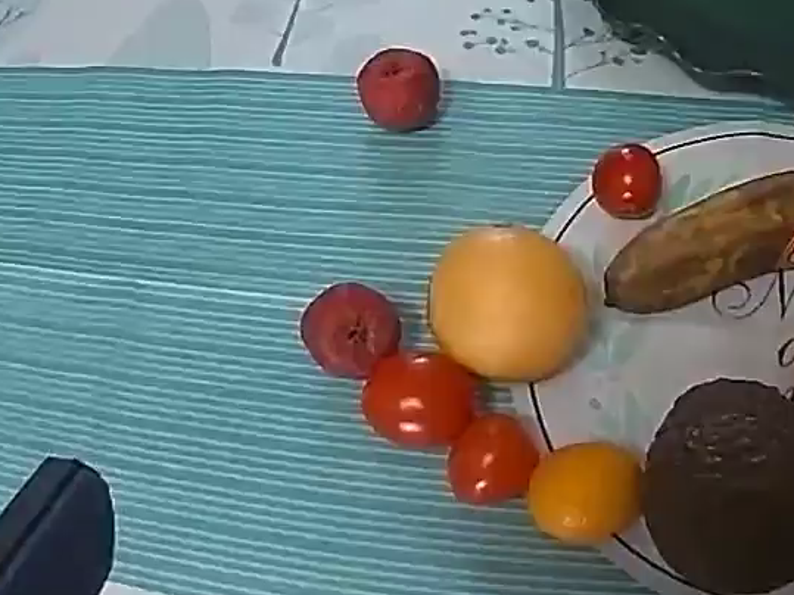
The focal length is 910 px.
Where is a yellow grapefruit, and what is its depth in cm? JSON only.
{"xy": [508, 301], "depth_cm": 28.1}
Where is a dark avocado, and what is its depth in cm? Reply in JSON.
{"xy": [743, 483], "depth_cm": 24.4}
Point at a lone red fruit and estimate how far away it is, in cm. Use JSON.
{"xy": [399, 89], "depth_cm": 35.7}
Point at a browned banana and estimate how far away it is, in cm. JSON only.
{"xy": [782, 236], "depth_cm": 31.0}
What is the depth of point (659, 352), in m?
0.316
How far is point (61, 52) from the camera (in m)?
0.419
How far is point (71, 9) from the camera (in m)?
0.436
